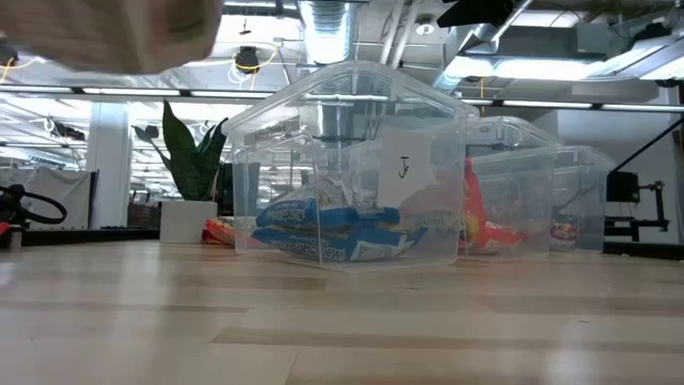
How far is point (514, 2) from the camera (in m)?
0.445
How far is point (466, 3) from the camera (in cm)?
43.8
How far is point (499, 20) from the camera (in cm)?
45.8
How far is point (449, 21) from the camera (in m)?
0.440
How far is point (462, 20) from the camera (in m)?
0.438
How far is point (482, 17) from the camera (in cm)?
43.8
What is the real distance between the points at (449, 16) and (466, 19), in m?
0.022
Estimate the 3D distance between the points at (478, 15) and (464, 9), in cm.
1.9
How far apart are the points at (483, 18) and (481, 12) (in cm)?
0.9
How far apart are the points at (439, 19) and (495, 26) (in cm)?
9.4
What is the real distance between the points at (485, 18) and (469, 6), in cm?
2.6
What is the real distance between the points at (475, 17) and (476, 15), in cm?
0.3
